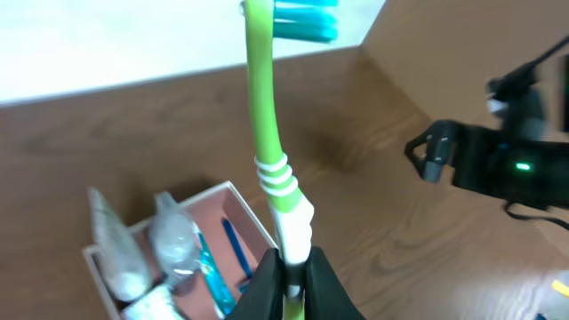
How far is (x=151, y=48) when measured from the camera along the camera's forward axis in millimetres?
537

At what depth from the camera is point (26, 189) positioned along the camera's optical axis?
0.414 metres

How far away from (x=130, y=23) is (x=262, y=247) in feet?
1.400

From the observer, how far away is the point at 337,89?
30.75 inches

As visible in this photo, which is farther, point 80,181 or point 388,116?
point 388,116

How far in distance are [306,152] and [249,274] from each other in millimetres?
281

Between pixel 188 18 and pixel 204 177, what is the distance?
0.296m

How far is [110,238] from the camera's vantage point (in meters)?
0.260

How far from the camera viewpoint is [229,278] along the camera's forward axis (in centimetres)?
43.1

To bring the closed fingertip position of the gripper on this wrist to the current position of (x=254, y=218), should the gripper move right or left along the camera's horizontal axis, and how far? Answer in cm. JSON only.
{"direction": "left", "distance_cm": 4.4}

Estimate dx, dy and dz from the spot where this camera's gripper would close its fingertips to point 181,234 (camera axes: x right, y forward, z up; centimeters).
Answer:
(-10.7, 19.9, -4.1)

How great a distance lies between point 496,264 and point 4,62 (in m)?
0.960

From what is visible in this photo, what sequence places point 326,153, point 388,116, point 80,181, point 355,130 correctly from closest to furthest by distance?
1. point 80,181
2. point 326,153
3. point 355,130
4. point 388,116

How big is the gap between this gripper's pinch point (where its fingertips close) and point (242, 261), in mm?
378

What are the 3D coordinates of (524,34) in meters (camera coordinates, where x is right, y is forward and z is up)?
(0.517, 0.623, 0.277)

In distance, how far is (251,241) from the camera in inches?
17.24

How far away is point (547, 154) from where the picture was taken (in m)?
0.240

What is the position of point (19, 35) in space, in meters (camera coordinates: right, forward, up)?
(-0.381, 0.407, 0.179)

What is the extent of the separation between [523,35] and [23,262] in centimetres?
98.1

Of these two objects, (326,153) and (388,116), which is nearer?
(326,153)

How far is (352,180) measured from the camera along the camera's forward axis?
2.023ft

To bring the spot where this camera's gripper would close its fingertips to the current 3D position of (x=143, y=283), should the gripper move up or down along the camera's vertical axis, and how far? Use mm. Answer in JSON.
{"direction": "down", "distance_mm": 107}

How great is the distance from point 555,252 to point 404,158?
42.5 centimetres

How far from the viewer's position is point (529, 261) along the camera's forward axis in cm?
64.7

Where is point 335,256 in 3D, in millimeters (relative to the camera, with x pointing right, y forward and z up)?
(85, 506, -168)

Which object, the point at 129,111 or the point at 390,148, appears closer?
the point at 129,111

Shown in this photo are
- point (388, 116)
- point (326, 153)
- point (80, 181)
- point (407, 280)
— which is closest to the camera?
point (80, 181)
